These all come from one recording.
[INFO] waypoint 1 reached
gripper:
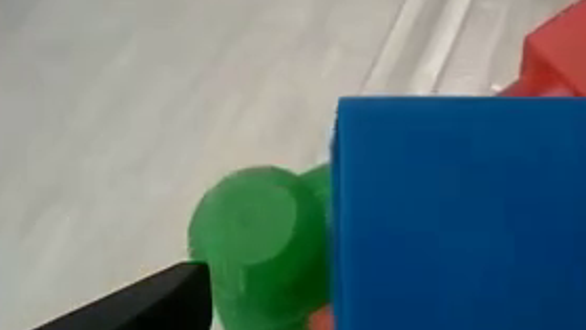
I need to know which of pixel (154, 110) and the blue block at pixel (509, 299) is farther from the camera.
Pixel (154, 110), I'd say.
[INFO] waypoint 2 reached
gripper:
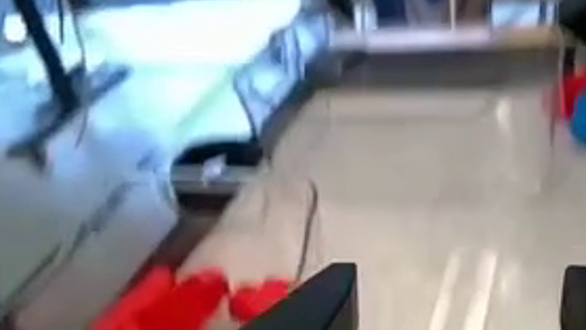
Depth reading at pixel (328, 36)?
Estimated at 0.809 m.
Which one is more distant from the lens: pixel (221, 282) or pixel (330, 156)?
Pixel (330, 156) sits farther back.
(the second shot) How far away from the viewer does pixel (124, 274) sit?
Pixel (124, 274) sits about 0.517 m away.
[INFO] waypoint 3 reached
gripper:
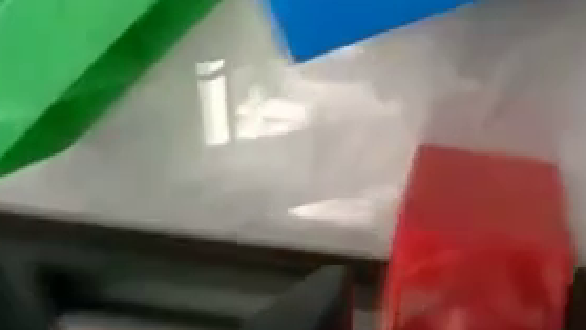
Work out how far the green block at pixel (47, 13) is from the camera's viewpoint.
Somewhere near 0.121 m.
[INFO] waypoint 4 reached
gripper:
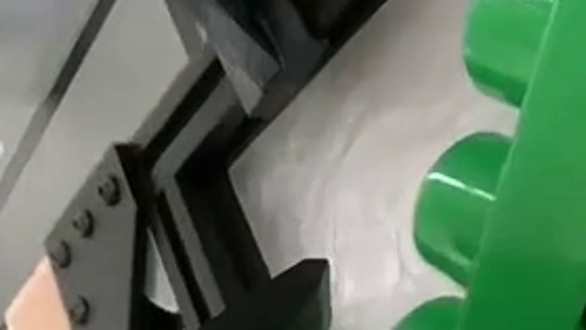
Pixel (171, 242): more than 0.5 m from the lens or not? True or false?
false
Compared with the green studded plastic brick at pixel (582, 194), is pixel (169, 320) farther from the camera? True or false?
true
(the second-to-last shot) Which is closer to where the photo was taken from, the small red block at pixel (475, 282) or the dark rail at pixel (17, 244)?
It's the small red block.
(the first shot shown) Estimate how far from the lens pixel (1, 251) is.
It's 0.183 m away.
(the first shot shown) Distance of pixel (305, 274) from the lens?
0.135 m from the camera.
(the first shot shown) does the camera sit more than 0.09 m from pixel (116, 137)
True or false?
true
